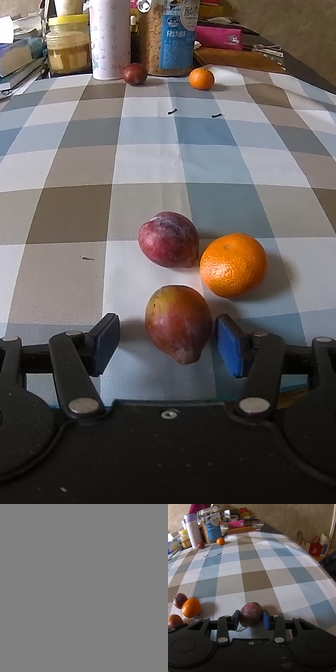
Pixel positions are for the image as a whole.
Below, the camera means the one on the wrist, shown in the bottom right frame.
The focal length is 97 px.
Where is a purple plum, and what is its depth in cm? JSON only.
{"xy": [251, 614], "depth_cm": 12.2}
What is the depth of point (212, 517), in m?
0.32
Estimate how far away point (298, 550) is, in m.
0.33
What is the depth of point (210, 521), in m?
0.33
